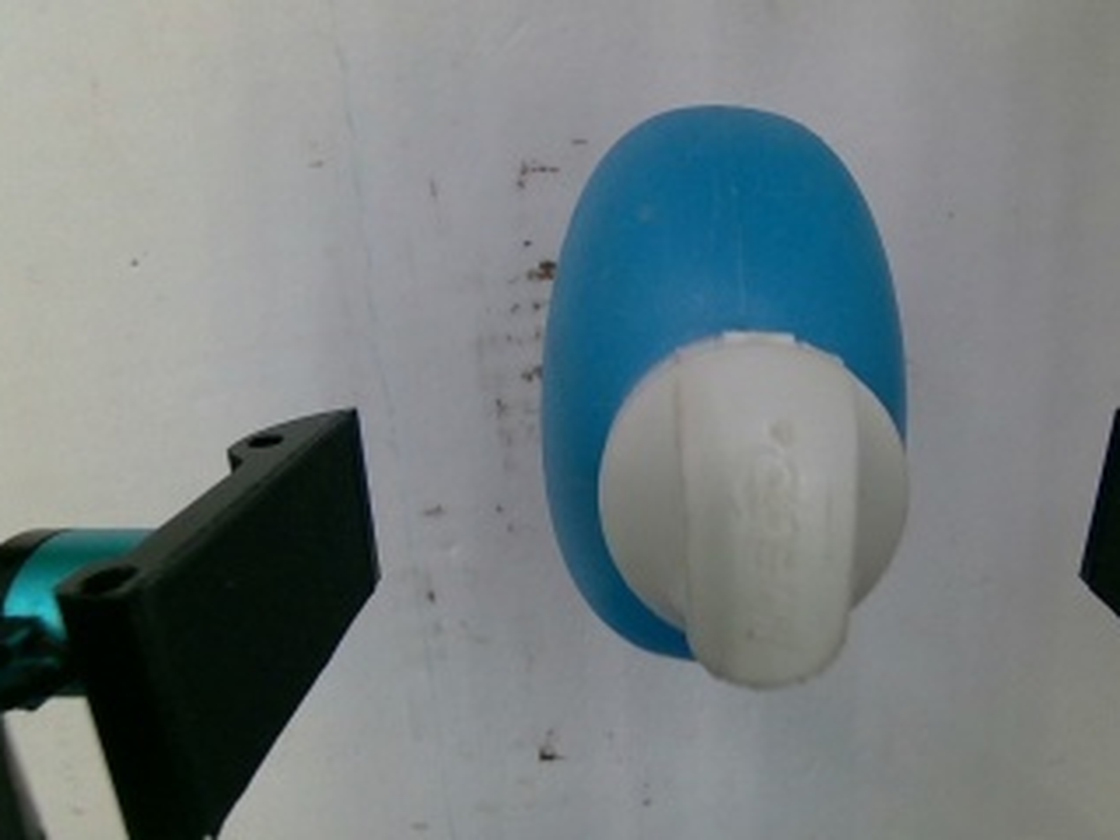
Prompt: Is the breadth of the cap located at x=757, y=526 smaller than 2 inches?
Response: yes

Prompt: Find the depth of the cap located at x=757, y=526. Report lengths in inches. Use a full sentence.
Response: In camera coordinates, the cap located at x=757, y=526 has a depth of 2.8 inches.

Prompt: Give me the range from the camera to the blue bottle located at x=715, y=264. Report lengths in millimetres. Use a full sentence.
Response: In camera coordinates, the blue bottle located at x=715, y=264 has a depth of 95 millimetres.

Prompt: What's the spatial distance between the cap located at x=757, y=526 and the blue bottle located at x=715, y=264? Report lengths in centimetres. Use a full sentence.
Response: The distance from the cap located at x=757, y=526 to the blue bottle located at x=715, y=264 is 3.8 centimetres.

